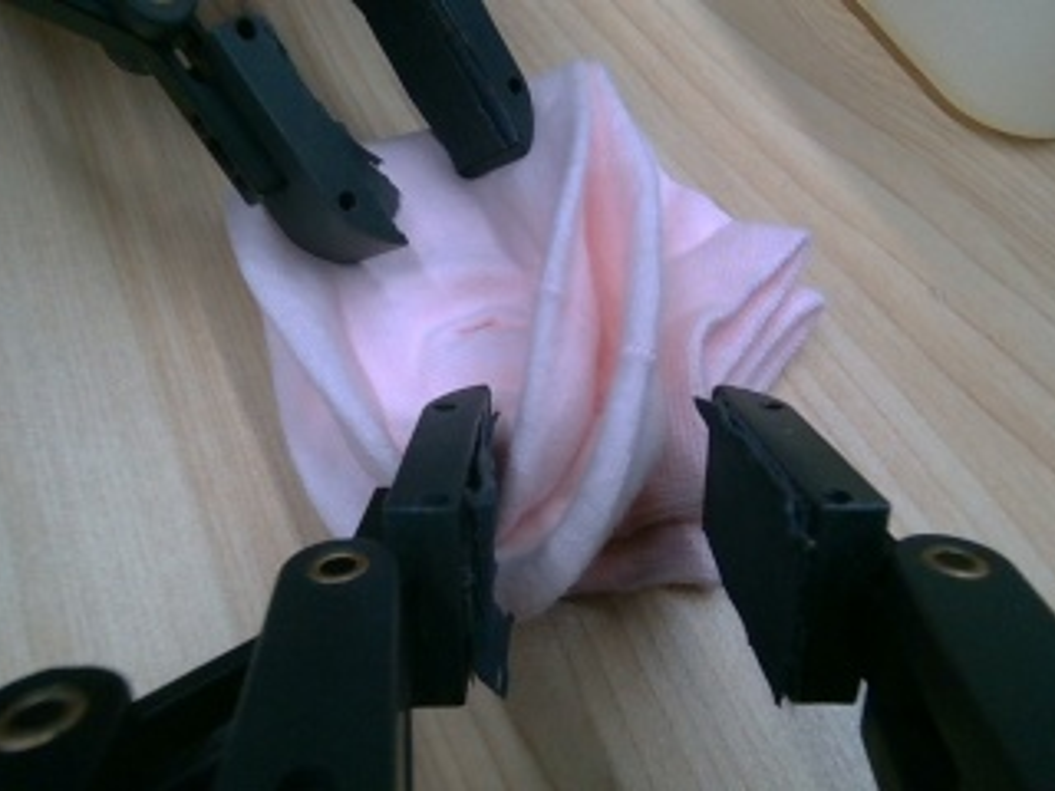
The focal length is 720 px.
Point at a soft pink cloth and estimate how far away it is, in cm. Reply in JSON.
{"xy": [581, 291], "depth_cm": 10.2}
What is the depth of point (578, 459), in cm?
9.6
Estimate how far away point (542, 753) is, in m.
0.106
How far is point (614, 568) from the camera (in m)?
0.111
